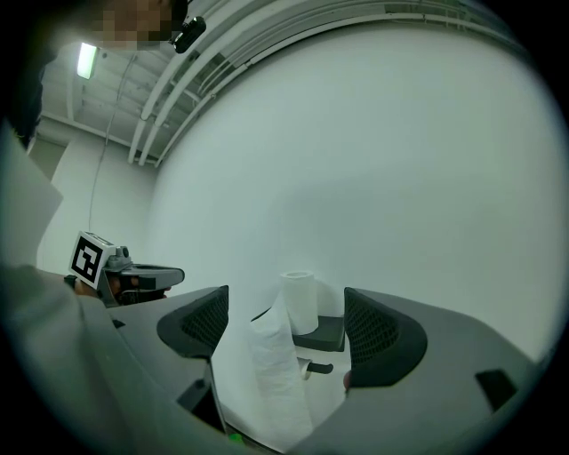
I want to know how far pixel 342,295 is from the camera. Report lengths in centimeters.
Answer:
Approx. 23.1 centimeters.
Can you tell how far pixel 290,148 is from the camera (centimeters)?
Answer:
Approx. 35.4 centimeters.
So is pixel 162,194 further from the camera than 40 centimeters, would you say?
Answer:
Yes.
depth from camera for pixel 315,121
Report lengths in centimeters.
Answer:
Approx. 33.0 centimeters.
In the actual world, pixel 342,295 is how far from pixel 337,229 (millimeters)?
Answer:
Approx. 132 millimeters.
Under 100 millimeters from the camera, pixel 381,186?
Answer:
No.
